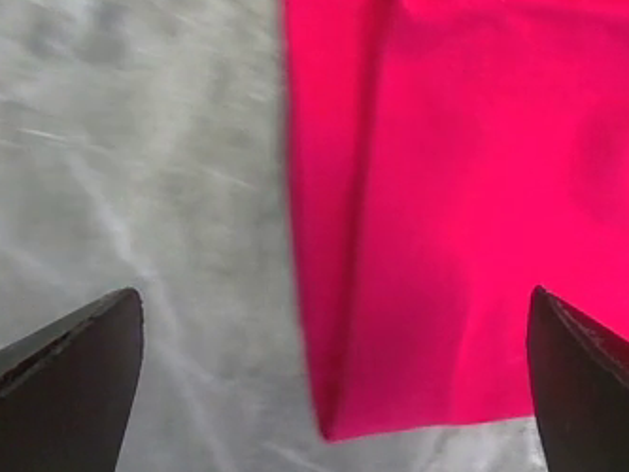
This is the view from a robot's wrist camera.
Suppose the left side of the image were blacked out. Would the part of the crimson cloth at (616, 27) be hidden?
No
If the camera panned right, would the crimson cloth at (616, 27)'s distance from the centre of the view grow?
No
